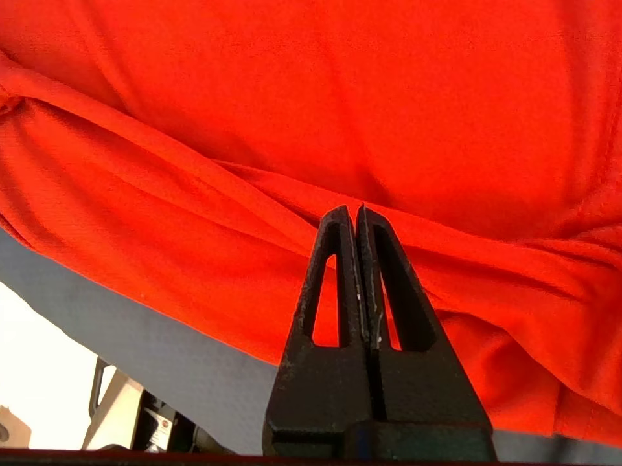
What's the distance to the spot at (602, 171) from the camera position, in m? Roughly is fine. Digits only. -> 0.16
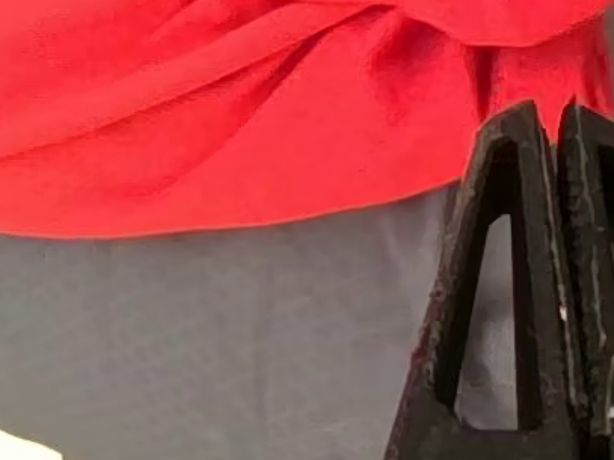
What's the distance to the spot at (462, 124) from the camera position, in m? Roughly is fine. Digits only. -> 0.22
